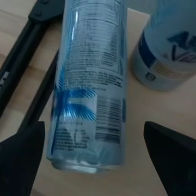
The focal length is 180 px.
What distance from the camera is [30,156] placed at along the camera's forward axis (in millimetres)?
81

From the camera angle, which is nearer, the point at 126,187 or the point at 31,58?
the point at 126,187

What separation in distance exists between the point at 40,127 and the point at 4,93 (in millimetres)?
128

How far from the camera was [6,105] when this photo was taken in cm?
20.5

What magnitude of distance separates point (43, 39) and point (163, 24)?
17.0 cm

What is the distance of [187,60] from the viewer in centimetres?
11.3

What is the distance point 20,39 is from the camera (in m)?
0.210

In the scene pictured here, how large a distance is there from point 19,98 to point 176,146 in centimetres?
18.4

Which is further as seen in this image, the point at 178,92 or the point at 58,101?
the point at 178,92

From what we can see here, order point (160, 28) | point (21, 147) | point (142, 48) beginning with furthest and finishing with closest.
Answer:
point (142, 48) > point (160, 28) > point (21, 147)

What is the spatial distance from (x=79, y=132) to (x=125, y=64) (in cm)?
6.3

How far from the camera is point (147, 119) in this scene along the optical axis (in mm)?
168

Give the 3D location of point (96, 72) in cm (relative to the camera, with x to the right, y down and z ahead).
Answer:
(-0.1, -1.7, 11.7)

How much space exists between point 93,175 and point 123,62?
0.098 metres

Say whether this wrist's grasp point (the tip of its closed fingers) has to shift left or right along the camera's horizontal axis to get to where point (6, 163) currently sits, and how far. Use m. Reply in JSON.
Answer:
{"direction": "left", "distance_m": 0.031}

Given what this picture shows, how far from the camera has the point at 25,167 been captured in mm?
75

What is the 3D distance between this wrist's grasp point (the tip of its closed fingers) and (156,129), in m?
0.035

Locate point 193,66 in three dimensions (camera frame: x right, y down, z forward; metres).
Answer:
(0.060, -0.020, 0.118)

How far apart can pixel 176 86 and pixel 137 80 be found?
3.4 centimetres

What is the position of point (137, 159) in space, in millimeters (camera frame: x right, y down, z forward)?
(35, 54, 158)

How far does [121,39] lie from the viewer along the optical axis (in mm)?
135

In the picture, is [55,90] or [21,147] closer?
[21,147]

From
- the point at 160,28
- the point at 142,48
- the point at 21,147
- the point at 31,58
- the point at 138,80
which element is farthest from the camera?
the point at 31,58

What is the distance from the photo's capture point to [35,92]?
20.9 centimetres

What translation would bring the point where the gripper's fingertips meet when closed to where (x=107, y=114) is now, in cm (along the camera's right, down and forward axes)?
(0.6, -0.9, 0.3)

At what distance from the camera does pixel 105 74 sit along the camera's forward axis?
0.390 feet

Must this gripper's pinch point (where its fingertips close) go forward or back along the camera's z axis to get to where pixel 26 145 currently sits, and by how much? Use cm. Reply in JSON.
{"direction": "back", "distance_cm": 3.5}
